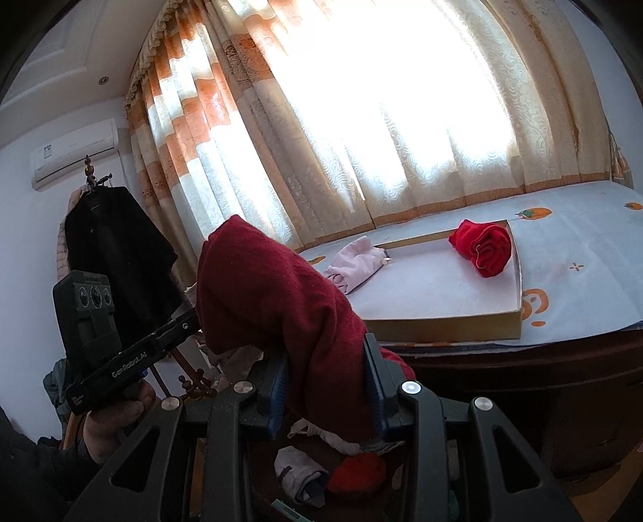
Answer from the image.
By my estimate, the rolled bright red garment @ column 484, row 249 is 23.9 cm from the camera.
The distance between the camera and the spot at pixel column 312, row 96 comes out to 61.4 cm.
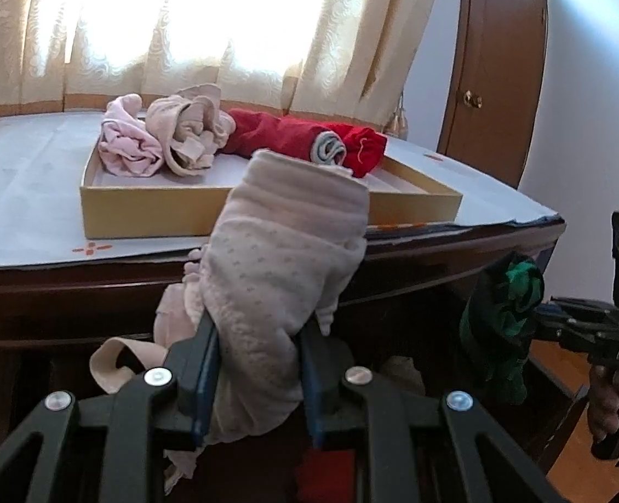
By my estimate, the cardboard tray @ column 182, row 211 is 14.9 cm from the camera.
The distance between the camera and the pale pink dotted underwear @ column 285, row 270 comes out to 9.7 cm.
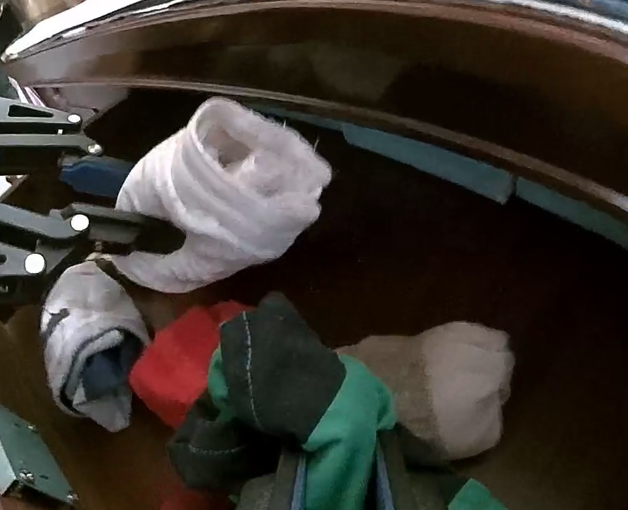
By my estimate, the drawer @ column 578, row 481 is 11.8 cm from the camera.
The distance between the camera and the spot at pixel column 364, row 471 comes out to 8.8 cm.
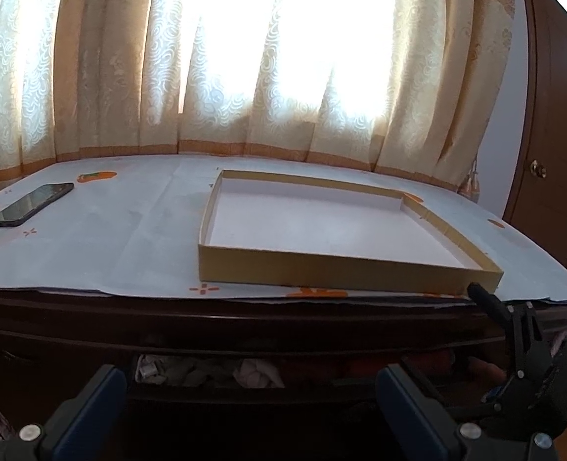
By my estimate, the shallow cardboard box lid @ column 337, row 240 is 29.2 cm from the camera.
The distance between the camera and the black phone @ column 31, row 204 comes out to 29.0 cm.
